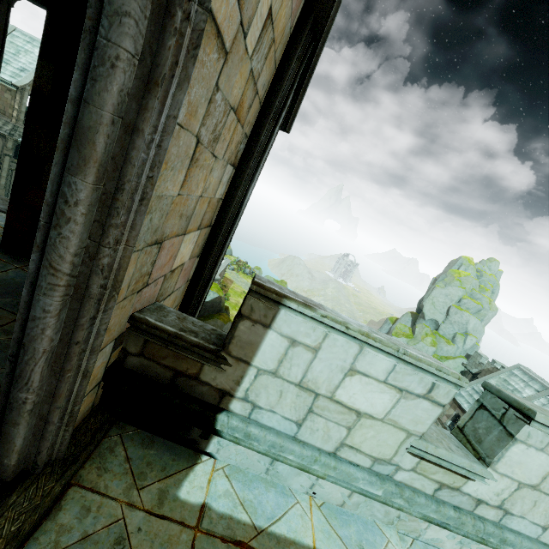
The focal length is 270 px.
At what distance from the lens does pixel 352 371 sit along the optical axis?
8.48 ft

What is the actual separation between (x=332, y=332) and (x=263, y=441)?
1.30 metres

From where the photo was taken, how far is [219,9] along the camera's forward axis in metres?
1.64

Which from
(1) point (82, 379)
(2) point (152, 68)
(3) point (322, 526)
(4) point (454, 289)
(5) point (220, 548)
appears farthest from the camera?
(4) point (454, 289)

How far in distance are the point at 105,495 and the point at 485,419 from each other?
12.6 ft

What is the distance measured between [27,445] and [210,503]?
157 cm

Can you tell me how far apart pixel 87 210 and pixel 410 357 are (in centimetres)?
273

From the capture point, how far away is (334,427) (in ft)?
9.09

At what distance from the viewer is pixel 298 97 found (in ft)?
13.6

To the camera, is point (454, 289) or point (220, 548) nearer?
point (220, 548)

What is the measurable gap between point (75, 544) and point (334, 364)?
230cm

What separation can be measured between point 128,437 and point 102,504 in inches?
23.9

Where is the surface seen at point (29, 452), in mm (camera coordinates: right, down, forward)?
(-1831, 1331, 2053)

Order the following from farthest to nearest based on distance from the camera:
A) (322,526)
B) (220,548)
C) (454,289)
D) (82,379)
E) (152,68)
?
(454,289) → (322,526) → (220,548) → (82,379) → (152,68)

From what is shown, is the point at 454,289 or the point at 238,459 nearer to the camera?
the point at 238,459

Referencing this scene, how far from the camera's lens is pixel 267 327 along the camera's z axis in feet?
8.24

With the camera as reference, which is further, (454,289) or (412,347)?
(454,289)

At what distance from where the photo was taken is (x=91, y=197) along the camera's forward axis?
1.47 m

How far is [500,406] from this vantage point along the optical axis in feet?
9.84

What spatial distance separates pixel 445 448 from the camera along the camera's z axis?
2889 millimetres

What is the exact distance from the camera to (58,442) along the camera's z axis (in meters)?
2.15

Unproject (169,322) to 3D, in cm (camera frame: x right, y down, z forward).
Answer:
(-105, 48, 273)

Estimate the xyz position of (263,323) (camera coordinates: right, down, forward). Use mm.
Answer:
(-98, 450, 2504)
